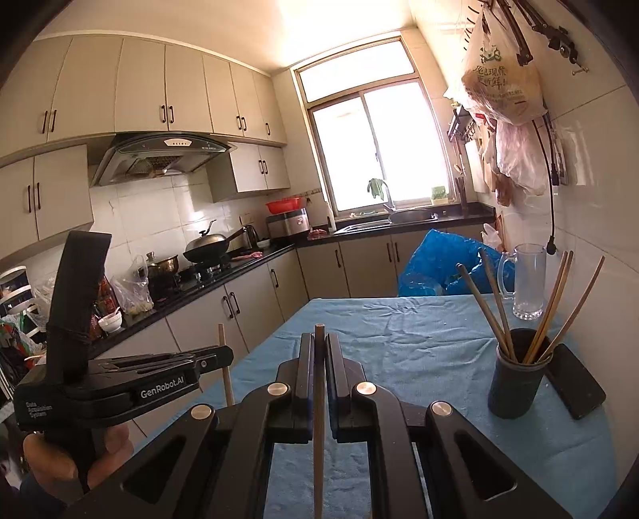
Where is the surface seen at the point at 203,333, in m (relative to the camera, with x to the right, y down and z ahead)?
(-0.543, 0.277, 1.091)

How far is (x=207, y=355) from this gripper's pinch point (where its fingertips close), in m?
0.099

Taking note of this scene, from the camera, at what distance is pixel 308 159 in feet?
6.995

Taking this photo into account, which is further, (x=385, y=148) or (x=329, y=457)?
(x=385, y=148)

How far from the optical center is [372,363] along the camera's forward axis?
0.423 m

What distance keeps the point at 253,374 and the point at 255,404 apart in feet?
1.429

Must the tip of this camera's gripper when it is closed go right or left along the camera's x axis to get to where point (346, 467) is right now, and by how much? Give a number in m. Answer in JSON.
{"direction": "right", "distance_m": 0.036}

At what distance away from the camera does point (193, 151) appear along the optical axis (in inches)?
45.80

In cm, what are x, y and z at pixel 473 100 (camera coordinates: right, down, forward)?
(42.7, -47.4, 42.7)

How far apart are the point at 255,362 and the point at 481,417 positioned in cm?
44.6

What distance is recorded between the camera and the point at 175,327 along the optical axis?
955mm

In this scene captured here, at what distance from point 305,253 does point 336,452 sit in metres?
1.642

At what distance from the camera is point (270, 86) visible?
1920 millimetres

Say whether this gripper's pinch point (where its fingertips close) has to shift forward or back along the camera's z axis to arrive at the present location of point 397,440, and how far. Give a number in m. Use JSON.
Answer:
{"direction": "back", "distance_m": 0.076}

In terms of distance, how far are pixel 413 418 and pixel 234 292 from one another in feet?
4.330

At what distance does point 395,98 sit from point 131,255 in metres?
2.385

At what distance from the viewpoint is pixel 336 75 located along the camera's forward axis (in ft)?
5.871

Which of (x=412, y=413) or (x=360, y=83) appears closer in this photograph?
(x=412, y=413)

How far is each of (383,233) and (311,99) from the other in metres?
1.641

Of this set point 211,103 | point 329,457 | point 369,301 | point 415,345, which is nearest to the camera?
point 329,457

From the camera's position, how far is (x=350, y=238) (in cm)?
164.5

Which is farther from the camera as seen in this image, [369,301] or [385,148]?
[385,148]

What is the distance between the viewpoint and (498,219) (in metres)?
1.068

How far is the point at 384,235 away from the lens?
153.3 centimetres

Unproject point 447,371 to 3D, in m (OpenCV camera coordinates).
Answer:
(0.220, 0.159, 0.345)

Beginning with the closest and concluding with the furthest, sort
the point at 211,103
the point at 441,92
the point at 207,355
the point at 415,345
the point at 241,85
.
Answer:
the point at 207,355, the point at 415,345, the point at 211,103, the point at 441,92, the point at 241,85

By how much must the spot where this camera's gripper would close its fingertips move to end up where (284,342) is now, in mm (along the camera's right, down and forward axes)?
(-74, 121, 442)
